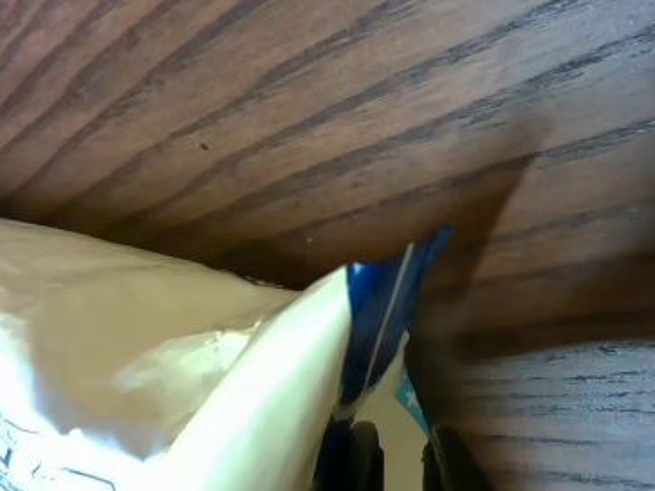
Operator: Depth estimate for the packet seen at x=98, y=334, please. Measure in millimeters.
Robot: 99
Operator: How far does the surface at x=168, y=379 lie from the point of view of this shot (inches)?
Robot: 3.5
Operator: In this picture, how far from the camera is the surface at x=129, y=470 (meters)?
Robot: 0.083
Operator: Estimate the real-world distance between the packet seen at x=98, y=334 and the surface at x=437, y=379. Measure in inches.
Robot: 2.4
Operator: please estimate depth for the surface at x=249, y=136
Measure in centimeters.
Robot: 11.0
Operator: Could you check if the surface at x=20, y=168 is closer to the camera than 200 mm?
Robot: yes
